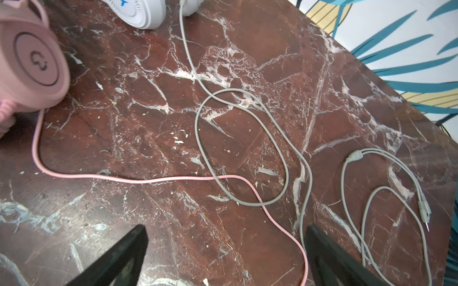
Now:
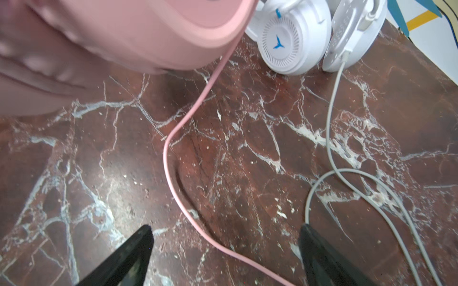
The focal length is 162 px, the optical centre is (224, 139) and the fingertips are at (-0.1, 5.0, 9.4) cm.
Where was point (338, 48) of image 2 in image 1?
out of view
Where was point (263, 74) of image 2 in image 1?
[132, 35]
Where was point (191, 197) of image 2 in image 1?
[99, 161]
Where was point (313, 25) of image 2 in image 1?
out of view
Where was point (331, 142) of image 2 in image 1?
[205, 75]
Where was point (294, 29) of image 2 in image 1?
out of view
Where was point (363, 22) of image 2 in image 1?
out of view
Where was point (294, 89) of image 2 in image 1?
[164, 40]
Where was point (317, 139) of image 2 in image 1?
[193, 76]
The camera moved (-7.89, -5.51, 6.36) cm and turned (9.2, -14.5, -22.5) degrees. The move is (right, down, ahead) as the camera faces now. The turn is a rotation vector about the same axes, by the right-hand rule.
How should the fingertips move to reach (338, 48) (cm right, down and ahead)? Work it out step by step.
In image 1: out of view, so can't triangulate
Estimated depth ~ 22.3 cm
Right of the camera ~ 15.7 cm
Down from the camera ~ -11.9 cm
Offset = (right, down, depth) - fingertips = (15.7, -11.9, 22.3) - (-0.1, 5.0, 9.4) = (15.8, -16.9, 12.9) cm
Between the fingers? no
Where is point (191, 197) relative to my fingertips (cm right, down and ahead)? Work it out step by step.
In image 1: (99, 161)
Lens distortion: small
Corrected for the turn = (99, 161) rotated by (-9.2, 14.5, 22.5) degrees = (149, 146)
Parallax in y = 146 - 197 = -51 px
Pixels from centre = 146 - 139 = 7 px
Depth = (focal length * move down - pixels from centre * move ahead) / parallax = (162 * (-5.51) - 7 * 6.36) / (-51) = (-892.62 - 44.52) / (-51) = -937.14 / (-51) = 18.4 cm
Right of the camera ~ -3.7 cm
Down from the camera ~ 6.2 cm
Offset = (right, down, depth) - fingertips = (-3.7, 6.2, 18.4) - (-0.1, 5.0, 9.4) = (-3.6, 1.2, 9.0) cm
Between the fingers? no
